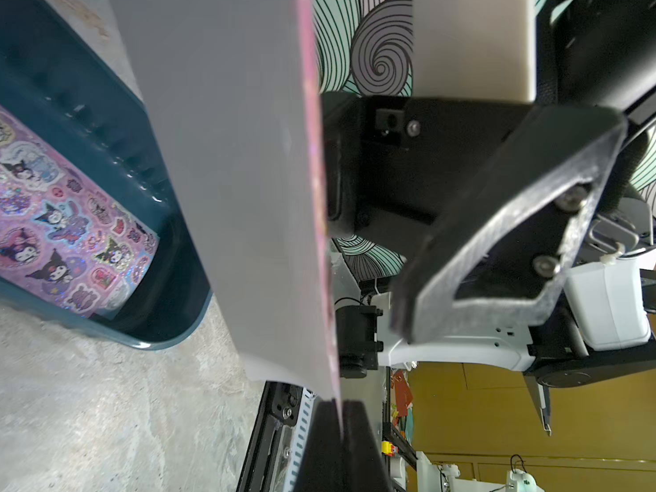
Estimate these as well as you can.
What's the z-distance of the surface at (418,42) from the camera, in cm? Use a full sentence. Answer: The camera depth at the surface at (418,42) is 12.3 centimetres.
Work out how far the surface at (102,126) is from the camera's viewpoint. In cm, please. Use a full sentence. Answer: The distance from the camera to the surface at (102,126) is 26.2 centimetres.
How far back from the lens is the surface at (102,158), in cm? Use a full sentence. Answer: The surface at (102,158) is at a depth of 27.5 centimetres.
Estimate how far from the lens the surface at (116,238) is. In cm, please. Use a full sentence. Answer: From the lens, the surface at (116,238) is about 26.4 centimetres away.
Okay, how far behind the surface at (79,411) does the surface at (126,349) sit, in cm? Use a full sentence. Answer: Subtracting the depth of the surface at (79,411) from that of the surface at (126,349) gives 3.8 centimetres.
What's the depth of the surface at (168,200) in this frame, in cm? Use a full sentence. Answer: Measured from the camera, the surface at (168,200) is 31.8 centimetres away.
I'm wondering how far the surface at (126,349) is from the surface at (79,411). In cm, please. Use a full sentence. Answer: The estimated distance from the surface at (126,349) to the surface at (79,411) is 5.0 centimetres.
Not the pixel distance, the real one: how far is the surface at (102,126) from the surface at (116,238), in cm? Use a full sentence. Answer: The distance separating the surface at (102,126) and the surface at (116,238) is roughly 9.0 centimetres.
